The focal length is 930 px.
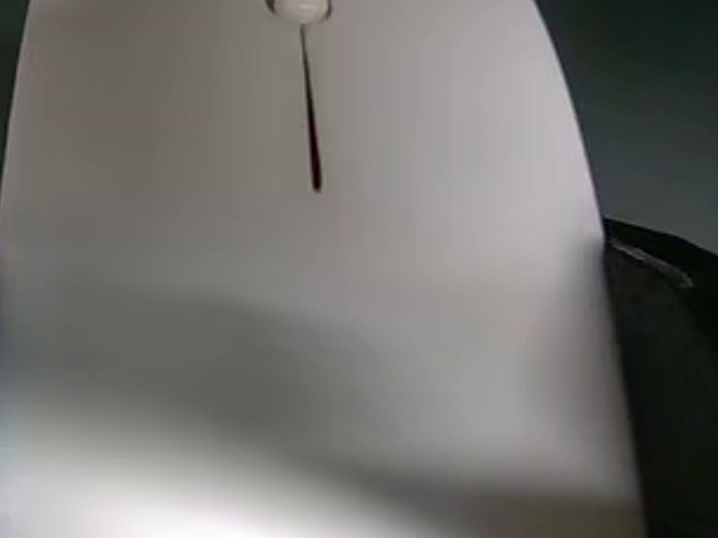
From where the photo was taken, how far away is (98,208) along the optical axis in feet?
0.261

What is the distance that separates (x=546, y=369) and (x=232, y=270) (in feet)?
0.092

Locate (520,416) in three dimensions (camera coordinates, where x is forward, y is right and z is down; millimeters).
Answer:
(82, 13, 12)

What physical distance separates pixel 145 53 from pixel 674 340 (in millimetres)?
54

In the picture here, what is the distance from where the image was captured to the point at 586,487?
0.268 ft

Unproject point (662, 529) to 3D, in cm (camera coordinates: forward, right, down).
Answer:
(8.1, 2.3, 2.0)

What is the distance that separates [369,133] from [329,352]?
23 mm

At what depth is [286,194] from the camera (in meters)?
0.085

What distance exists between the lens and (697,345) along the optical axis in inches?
3.01

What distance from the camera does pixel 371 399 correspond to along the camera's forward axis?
0.258ft

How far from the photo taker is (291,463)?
75 millimetres

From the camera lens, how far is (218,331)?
0.254 ft

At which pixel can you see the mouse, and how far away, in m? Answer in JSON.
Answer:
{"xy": [301, 300], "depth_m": 0.080}

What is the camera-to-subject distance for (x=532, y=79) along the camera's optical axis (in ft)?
0.329

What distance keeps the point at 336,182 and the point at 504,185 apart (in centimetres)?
1.6
